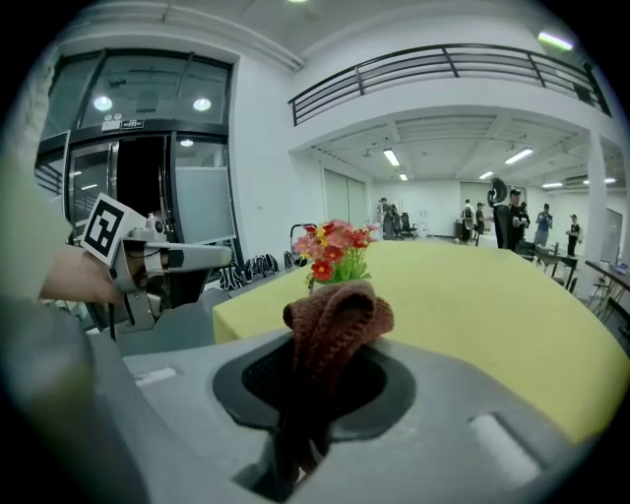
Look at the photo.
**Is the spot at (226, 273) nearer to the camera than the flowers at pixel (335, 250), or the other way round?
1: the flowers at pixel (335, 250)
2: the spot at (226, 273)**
1

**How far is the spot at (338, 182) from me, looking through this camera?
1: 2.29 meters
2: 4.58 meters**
2

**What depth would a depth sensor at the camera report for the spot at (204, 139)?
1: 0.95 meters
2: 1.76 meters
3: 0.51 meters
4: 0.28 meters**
2

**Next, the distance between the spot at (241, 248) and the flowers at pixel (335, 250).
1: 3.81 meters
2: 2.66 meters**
2

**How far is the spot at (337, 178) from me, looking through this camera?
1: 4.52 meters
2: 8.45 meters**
1

